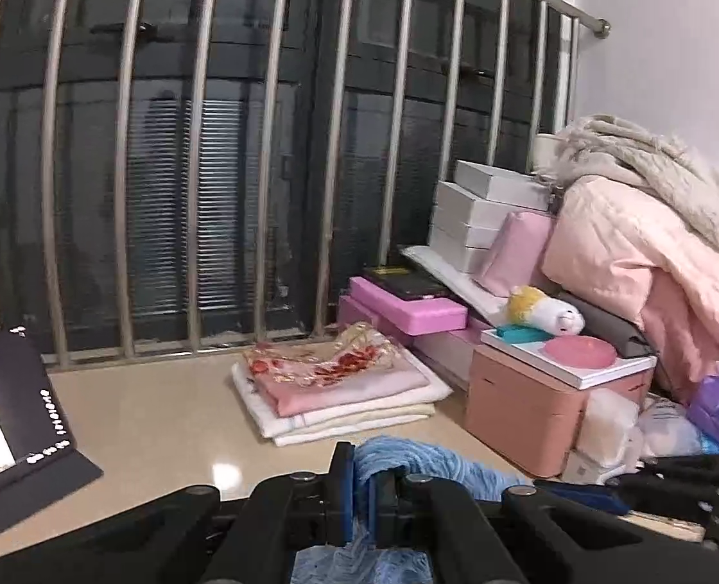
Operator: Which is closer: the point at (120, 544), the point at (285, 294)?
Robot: the point at (120, 544)
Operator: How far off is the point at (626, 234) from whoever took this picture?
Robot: about 25.6 inches
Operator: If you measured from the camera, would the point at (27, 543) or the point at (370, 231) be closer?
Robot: the point at (27, 543)
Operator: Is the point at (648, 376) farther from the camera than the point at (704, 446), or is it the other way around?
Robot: the point at (648, 376)
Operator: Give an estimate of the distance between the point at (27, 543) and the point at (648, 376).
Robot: about 32.8 inches
